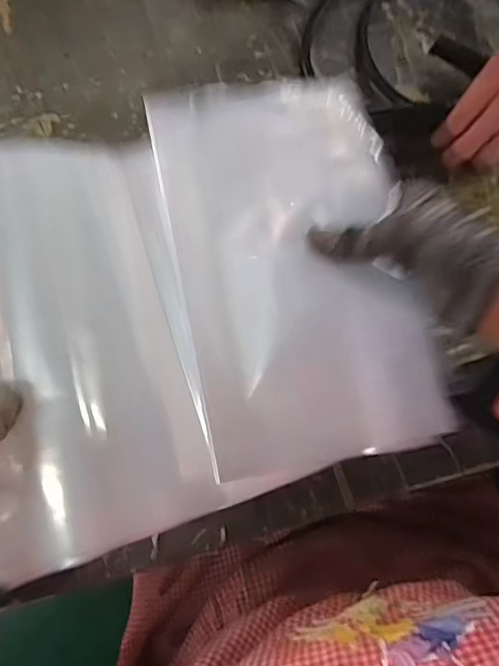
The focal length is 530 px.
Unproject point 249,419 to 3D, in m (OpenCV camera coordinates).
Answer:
(-0.003, 0.055, 0.352)

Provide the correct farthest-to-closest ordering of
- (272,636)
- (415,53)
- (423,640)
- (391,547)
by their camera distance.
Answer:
(415,53) > (391,547) > (272,636) > (423,640)

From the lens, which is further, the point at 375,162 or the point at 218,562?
the point at 218,562

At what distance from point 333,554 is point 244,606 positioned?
79mm

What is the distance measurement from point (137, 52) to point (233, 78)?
0.299 feet

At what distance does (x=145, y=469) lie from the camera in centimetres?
34.1

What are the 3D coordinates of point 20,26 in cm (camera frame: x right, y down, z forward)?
(-21.5, -28.7, 45.3)

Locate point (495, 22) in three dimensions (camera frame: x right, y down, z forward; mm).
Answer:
(225, -296, 526)

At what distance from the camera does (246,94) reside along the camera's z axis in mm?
375

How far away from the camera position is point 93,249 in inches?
14.03

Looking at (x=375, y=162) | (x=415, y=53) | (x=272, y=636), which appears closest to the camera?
(x=272, y=636)

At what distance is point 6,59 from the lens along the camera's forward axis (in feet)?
1.449

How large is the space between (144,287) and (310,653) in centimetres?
23.4

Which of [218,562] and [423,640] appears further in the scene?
[218,562]

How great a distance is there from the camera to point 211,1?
19.34 inches

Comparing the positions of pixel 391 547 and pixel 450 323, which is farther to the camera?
pixel 391 547

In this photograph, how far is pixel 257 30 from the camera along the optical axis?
19.22 inches

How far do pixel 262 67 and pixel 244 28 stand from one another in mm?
46

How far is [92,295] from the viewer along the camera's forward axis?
1.154 ft

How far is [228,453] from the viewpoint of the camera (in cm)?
34.8

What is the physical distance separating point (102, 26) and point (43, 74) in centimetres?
7.5

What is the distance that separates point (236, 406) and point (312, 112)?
8.11 inches

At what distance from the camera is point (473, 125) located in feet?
1.426
